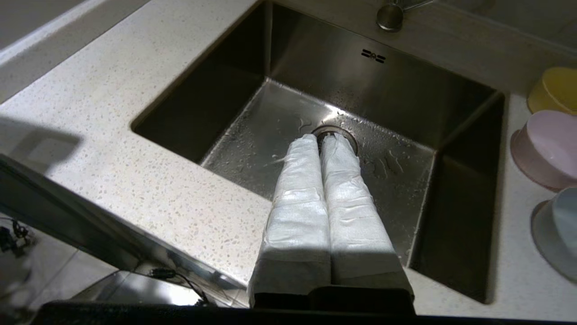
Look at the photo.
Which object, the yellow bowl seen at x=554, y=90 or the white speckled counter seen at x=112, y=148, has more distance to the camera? the yellow bowl
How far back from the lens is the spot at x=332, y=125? 70.1 cm
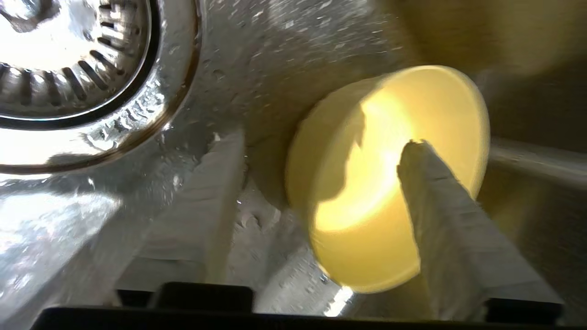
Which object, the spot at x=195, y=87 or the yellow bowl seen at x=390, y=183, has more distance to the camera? the yellow bowl seen at x=390, y=183
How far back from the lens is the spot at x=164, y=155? 14.2 cm
